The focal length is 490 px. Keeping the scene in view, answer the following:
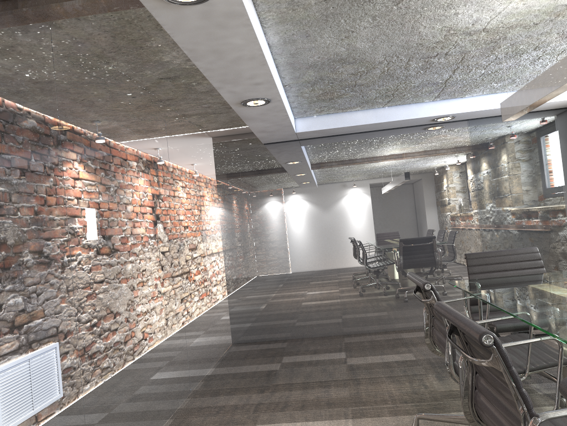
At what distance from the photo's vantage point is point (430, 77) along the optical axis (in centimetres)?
373

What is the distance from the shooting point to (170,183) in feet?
11.9

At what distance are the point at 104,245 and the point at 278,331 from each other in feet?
9.44

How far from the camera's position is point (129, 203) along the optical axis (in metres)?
2.85

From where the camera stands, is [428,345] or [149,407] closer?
[428,345]

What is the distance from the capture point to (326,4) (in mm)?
2307

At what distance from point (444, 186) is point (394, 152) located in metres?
0.59

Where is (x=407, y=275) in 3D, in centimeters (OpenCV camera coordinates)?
(64, 32, 251)

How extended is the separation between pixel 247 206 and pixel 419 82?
2124 millimetres

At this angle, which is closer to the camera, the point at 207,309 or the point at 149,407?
the point at 149,407

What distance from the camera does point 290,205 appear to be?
16.5 ft

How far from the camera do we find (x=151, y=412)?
112 inches

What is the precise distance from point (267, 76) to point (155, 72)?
70 cm

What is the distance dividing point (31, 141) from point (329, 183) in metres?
3.38

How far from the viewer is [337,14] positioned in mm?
2435

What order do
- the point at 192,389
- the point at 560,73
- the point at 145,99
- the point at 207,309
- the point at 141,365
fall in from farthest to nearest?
the point at 207,309 > the point at 192,389 > the point at 145,99 > the point at 141,365 > the point at 560,73

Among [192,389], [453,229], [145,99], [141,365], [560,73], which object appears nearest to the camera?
[560,73]

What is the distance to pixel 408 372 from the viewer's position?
140 inches

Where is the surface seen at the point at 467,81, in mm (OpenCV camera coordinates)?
(1471, -1054, 3936)

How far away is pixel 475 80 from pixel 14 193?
3446 millimetres

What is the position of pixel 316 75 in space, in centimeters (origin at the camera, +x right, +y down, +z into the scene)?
(23, -95, 338)

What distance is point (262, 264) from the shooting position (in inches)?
199

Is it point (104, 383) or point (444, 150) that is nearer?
point (104, 383)
